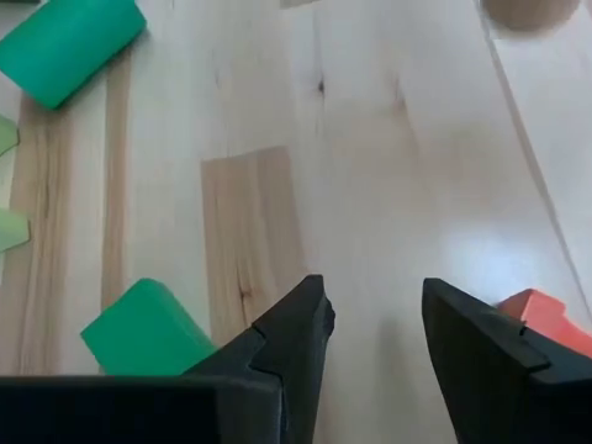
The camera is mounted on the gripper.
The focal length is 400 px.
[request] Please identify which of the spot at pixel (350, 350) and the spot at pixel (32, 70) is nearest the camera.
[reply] spot at pixel (350, 350)
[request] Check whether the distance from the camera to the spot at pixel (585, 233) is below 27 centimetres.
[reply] yep
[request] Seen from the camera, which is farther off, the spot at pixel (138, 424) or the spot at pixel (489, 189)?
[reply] spot at pixel (489, 189)
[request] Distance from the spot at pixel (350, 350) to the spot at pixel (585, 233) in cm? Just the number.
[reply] 9.3
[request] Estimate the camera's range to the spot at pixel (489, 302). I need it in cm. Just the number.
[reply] 13.3
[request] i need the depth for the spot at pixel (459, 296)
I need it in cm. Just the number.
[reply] 8.7
